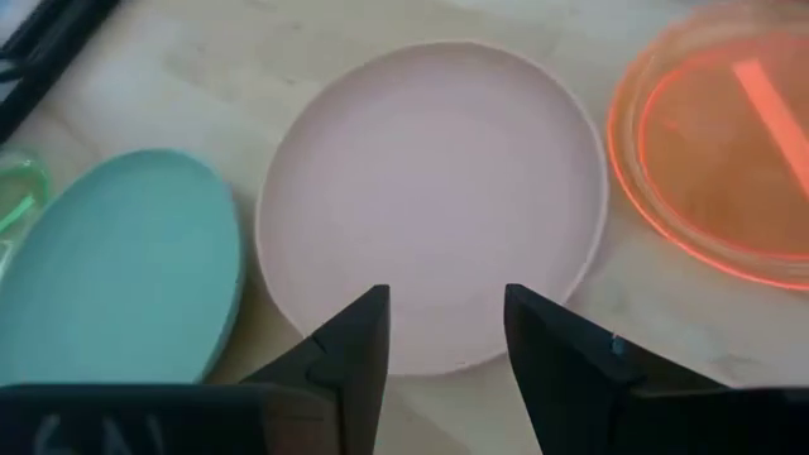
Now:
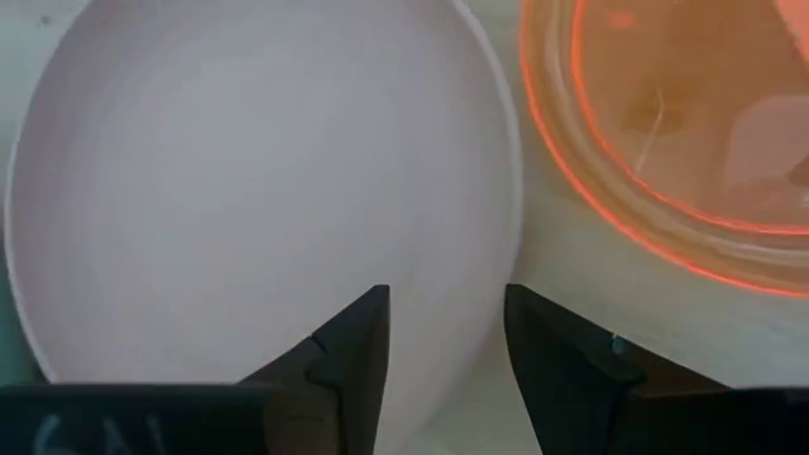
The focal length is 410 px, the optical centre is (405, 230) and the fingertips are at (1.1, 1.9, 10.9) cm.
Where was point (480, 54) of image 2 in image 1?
[586, 121]
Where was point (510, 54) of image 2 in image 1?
[602, 121]
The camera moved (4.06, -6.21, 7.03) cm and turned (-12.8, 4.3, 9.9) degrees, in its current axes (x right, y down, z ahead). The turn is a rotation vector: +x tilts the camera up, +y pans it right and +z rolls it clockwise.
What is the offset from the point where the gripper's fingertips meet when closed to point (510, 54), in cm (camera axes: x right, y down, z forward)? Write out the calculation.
In image 1: (602, 121)
Lens distortion: small
With the camera's turn undone = (602, 121) rotated by (12.8, -4.3, -9.9) degrees = (552, -12)
Disparity in y = -12 - 54 = -66 px
Pixels from centre = -12 - 230 = -242 px
Depth = (focal length * move down - pixels from centre * move ahead) / disparity = (410 * (-6.21) - (-242) * 7.03) / (-66) = (-2546.1 - (-1701.26)) / (-66) = -844.84 / (-66) = 12.8 cm
Right of the camera = (x - centre x) * depth / focal length = (510 - 405) * 12.8 / 410 = 3.3 cm
Down from the camera = (y - centre y) * depth / focal length = (54 - 230) * 12.8 / 410 = -5.5 cm
From the fingertips = (right, down, depth) - fingertips = (3.3, -5.5, 12.8) - (1.1, 1.9, 10.9) = (2.2, -7.4, 1.9) cm
Between the fingers? no
